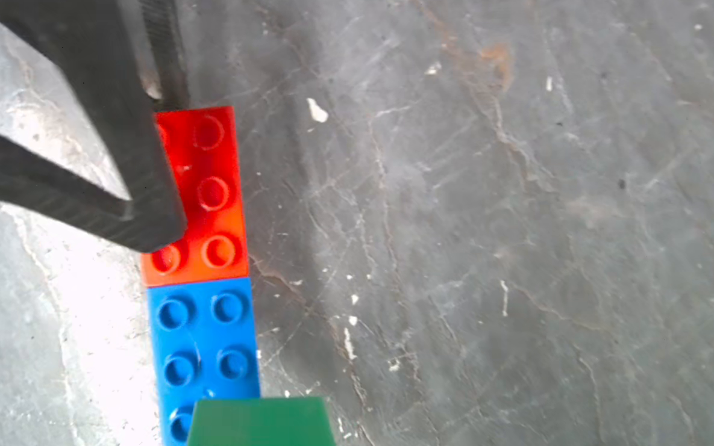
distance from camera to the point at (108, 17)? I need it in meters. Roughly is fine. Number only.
0.06
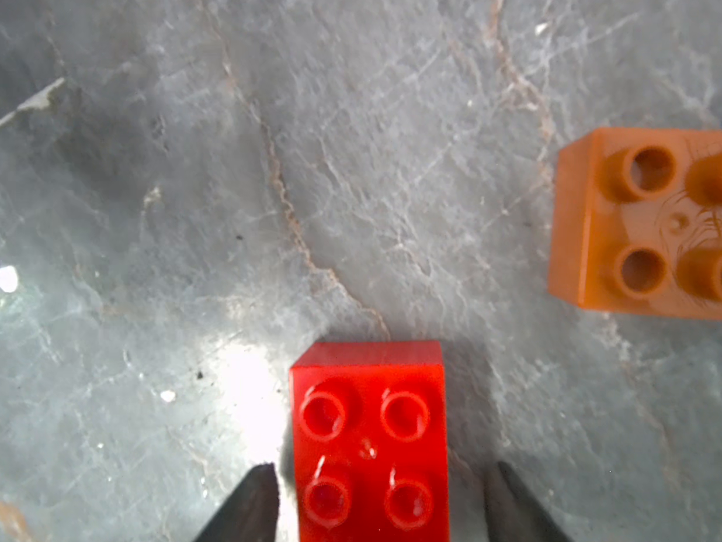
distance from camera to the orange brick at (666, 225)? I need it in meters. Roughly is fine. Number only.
0.07
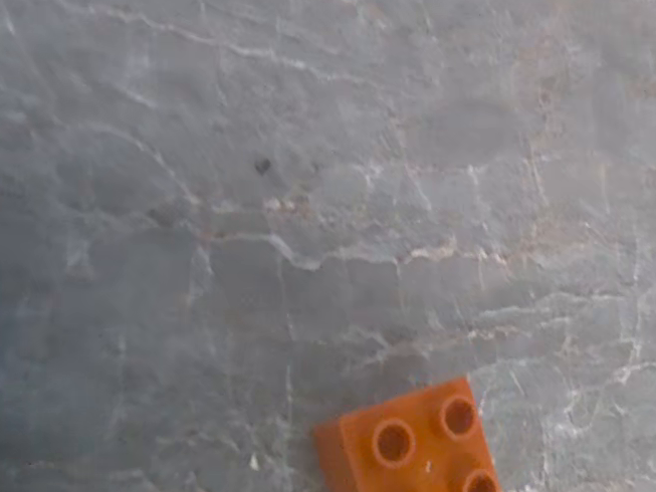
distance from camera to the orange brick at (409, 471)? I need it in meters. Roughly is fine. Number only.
0.14
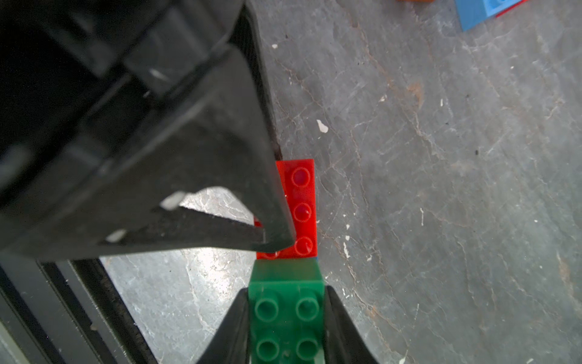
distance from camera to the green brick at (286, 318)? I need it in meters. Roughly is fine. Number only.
0.08
